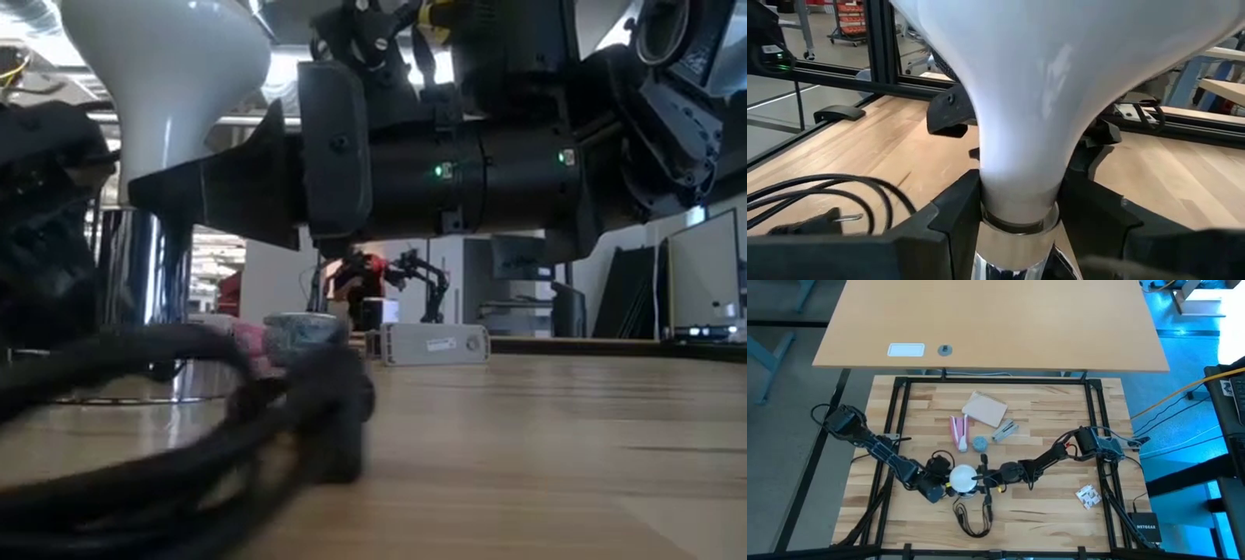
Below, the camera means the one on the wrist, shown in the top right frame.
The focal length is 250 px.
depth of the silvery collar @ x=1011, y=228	0.096 m
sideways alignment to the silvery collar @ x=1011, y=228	left 0.005 m
